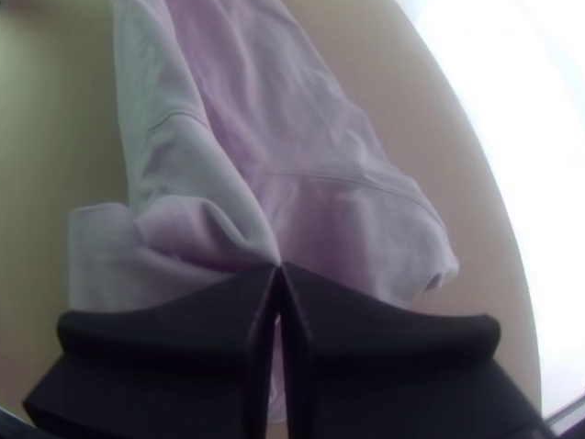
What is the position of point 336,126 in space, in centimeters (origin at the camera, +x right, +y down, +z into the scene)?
(4.8, -9.9, 32.5)

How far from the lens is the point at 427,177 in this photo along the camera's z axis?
0.358 m

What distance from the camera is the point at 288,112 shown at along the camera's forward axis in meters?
0.313

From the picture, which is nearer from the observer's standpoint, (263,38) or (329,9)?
(263,38)

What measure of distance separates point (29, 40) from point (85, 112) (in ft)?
0.511

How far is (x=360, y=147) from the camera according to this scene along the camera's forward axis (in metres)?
0.318

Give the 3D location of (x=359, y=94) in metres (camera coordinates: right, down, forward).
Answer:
(0.083, -0.150, 0.356)

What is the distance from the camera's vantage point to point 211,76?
0.287 m

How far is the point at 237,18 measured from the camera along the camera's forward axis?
0.309 m

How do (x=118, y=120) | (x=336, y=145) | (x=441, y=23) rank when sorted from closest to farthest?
(x=118, y=120)
(x=336, y=145)
(x=441, y=23)

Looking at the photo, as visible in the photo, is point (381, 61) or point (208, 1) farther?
point (381, 61)

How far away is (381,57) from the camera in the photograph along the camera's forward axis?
390 mm

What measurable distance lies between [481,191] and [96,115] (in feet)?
1.586

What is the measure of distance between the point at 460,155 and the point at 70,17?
21.68 inches

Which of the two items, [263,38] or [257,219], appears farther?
[263,38]

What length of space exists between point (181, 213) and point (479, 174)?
41.8 cm

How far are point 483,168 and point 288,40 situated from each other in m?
0.331

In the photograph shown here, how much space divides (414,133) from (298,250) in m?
0.228

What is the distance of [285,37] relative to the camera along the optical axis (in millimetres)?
340

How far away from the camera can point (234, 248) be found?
14.3 centimetres

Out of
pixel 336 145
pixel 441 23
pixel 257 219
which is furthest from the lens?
pixel 441 23

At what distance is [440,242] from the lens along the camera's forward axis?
231 millimetres

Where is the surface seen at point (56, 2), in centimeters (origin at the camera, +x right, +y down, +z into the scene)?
(-31.0, -27.5, 24.9)
